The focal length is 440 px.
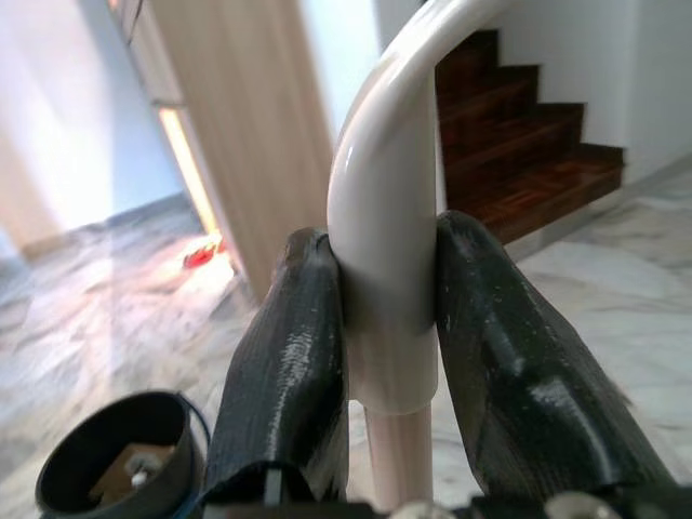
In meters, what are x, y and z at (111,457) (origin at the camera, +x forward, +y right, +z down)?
(0.931, -0.506, 0.443)

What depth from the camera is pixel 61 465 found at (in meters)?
0.86

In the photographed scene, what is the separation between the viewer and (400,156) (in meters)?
0.07

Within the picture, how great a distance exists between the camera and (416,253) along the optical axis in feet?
0.27

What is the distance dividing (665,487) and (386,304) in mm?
56

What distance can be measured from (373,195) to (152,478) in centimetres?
92.1

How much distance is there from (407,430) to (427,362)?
2.3 cm

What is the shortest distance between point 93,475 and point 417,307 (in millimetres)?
1080

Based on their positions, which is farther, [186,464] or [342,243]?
[186,464]

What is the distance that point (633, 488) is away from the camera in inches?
2.86

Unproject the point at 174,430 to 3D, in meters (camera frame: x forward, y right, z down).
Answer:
(0.937, -0.374, 0.387)

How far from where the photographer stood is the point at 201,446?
96.8 centimetres

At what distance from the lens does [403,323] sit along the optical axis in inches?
3.45

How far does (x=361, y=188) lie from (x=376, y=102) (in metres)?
0.01

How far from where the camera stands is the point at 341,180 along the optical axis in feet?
0.25

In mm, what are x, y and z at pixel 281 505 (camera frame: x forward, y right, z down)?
(75, -11, 44)

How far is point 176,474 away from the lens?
0.83m

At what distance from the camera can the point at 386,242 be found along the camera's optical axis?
0.08m

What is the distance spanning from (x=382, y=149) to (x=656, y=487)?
0.239ft
